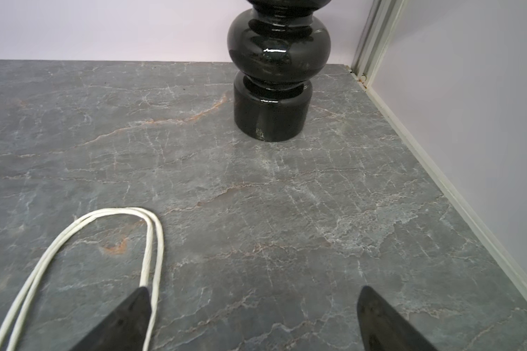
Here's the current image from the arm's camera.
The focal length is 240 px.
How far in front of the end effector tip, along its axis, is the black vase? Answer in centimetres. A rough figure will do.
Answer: I'd say 17 cm.
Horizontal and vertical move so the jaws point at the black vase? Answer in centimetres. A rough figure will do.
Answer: Adjust 2 cm right and 9 cm up.
